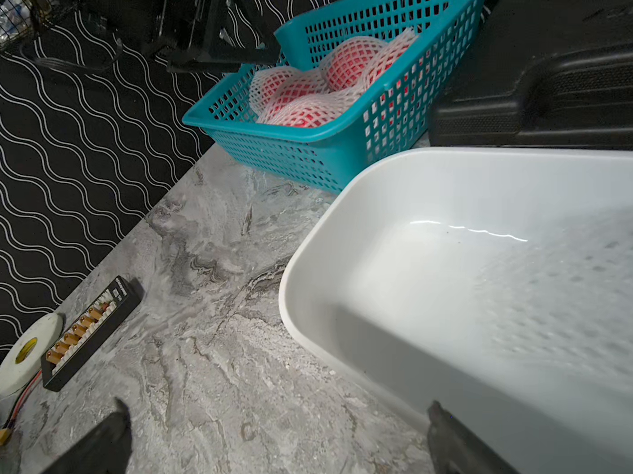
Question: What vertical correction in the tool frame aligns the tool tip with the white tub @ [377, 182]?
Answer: Up by 1.2 in

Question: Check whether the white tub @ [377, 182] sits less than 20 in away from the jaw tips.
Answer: Yes

